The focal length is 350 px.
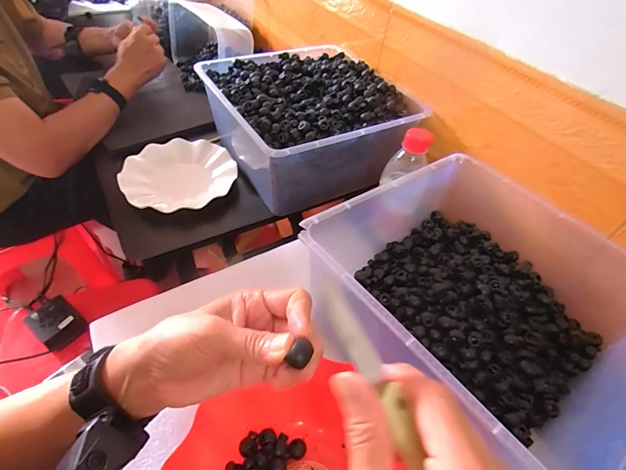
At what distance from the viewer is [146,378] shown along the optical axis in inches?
9.18

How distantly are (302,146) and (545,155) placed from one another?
0.31 m

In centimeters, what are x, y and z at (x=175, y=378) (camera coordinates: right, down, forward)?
(-9.0, 9.4, 23.2)

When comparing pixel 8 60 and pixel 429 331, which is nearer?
pixel 429 331

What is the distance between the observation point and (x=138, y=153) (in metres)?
0.62

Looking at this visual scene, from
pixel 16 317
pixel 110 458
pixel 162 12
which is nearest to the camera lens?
pixel 110 458

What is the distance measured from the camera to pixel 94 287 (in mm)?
976

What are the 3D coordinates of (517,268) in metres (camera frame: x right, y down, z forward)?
(0.257, 0.042, 0.447)

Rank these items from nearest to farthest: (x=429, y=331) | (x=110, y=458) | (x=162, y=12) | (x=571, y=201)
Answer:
1. (x=110, y=458)
2. (x=429, y=331)
3. (x=571, y=201)
4. (x=162, y=12)

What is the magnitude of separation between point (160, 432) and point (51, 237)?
0.71 meters

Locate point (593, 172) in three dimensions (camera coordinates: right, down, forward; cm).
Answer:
(31.9, -7.2, 40.4)

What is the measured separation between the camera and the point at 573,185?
42.8 cm

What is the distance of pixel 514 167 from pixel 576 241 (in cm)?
12.1

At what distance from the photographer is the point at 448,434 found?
0.518 feet

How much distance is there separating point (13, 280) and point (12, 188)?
762 millimetres

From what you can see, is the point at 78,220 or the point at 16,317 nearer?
the point at 16,317

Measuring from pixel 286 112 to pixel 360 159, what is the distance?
139mm

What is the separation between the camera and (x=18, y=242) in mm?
802

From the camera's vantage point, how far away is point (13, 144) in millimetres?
577

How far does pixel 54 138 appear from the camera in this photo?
59.5cm

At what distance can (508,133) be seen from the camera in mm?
479

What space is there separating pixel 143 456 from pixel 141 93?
69.9 centimetres

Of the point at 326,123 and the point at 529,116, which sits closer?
the point at 529,116
